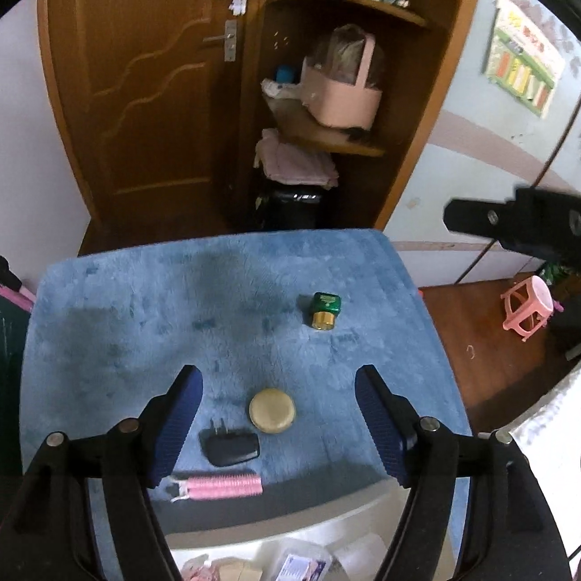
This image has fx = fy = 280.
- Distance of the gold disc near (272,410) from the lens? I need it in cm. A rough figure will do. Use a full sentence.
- The camera sees the gold disc near (272,410) at a depth of 29 cm.
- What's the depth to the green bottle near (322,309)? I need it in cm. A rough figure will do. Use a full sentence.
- Seen from the camera, the green bottle near (322,309) lies at a depth of 35 cm.
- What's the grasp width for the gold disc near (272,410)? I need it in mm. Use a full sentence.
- The physical width of the gold disc near (272,410) comes out to 53 mm.
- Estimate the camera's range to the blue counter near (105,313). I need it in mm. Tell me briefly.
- The depth of the blue counter near (105,313) is 344 mm.
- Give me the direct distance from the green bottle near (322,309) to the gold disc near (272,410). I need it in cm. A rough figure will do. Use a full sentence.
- Taking depth into account, the green bottle near (322,309) and the gold disc near (272,410) are 14 cm apart.
